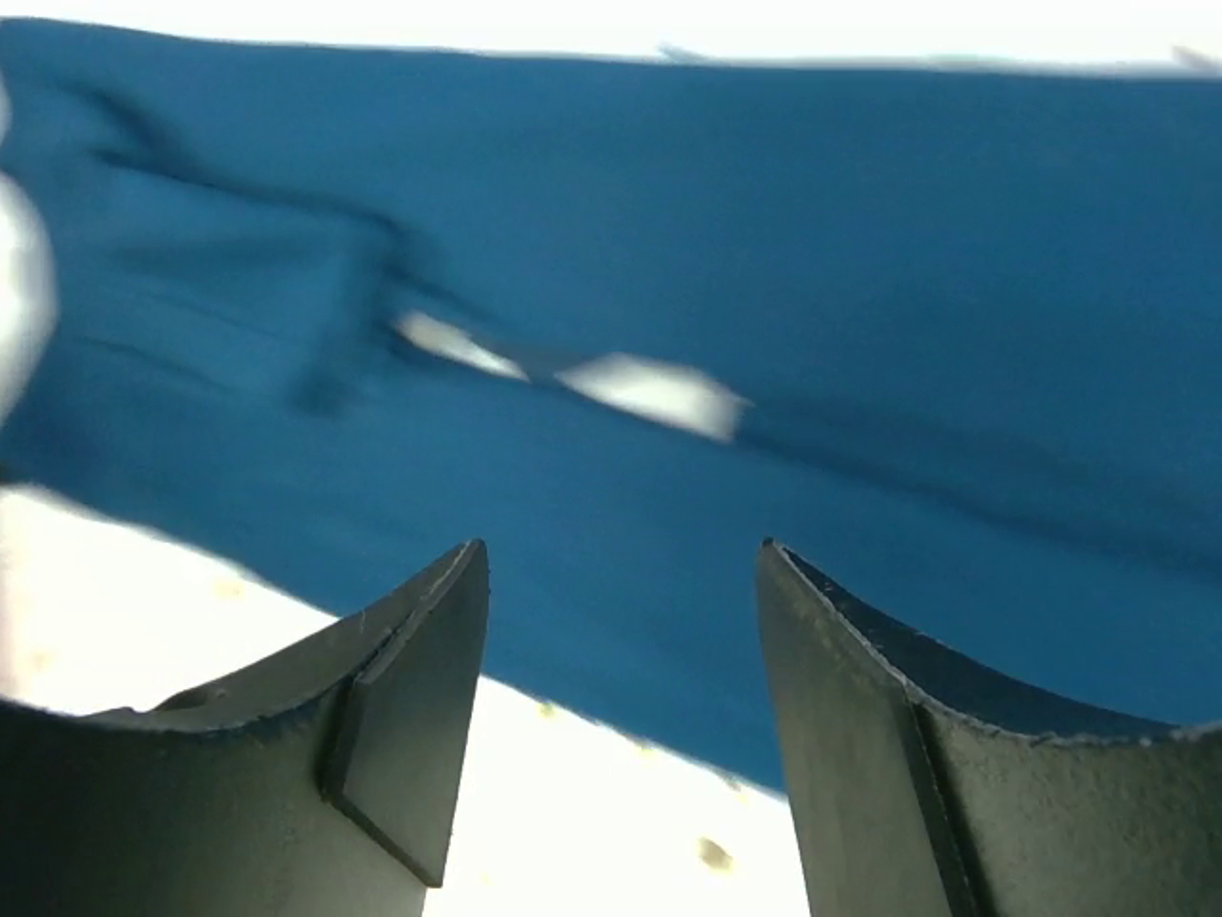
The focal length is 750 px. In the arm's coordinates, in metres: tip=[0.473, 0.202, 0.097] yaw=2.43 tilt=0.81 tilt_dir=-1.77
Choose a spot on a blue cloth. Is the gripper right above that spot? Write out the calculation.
Blue cloth: pixel (951, 276)
Going straight down, the gripper lands at: (751, 484)
Gap right in the image ≈ 0.051 m
Gap up in the image ≈ 0.057 m
Image right, in the arm's axes = (cos(yaw), sin(yaw)) = (cos(2.43), sin(2.43)) = (-0.757, 0.653)
Image up, in the arm's axes = (-sin(yaw), cos(yaw)) = (-0.653, -0.757)
Move = gap right × image right + gap up × image up = 0.051 × (-0.757, 0.653) + 0.057 × (-0.653, -0.757) = (-0.076, -0.010) m
New position = tip + move = (0.473, 0.202) + (-0.076, -0.010) = (0.397, 0.192) m
Length of the move = √((-0.076)² + (-0.010)²) = 0.077 m
Lined up (within 0.02 m)? 0.077 ≥ 0.02, so no
